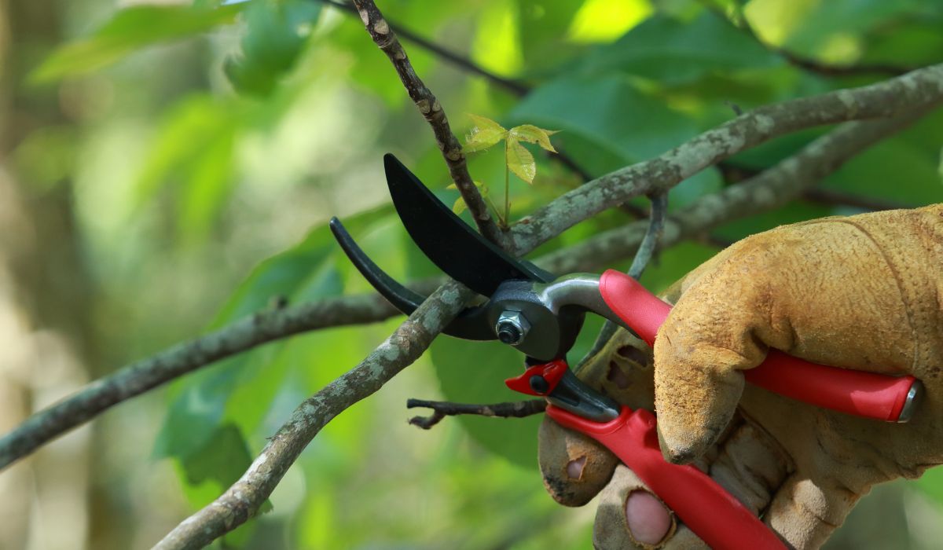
What does the glove finger at (709, 350) measure across? Give it in centimetres. Just the number.
Answer: 3.4
What's the camera depth reading for the red rubber grip at (774, 366)? Give it in centimetres. Just the number.
Answer: 45.0
How long is the red rubber grip at (774, 366) in actual size? Give it in centimetres. Just the number.
Answer: 10.8
